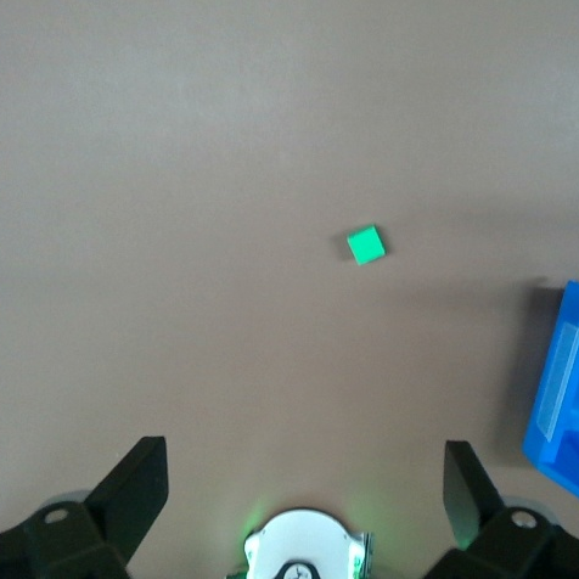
1. Is the green cube's width under 0.071 m? Return a boolean.
true
2. Along the viewing direction, how far away is the green cube? (in meters)
Roughly 0.556 m.
